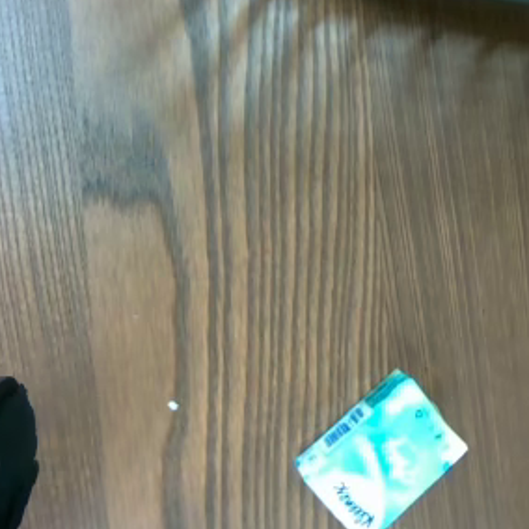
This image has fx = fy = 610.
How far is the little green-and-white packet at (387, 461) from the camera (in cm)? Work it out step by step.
Physical size ≈ 5.7 cm
Edge pixels: (344, 414), (419, 497)
Size in the image = sqrt((419 - 344)^2 + (497 - 414)^2) = 112 px
Depth = focal length * physical size / size in the image = 610 * 5.7 / 112 = 31.0 cm
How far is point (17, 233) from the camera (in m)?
0.289
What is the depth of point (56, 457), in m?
0.291
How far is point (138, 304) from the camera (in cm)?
30.2
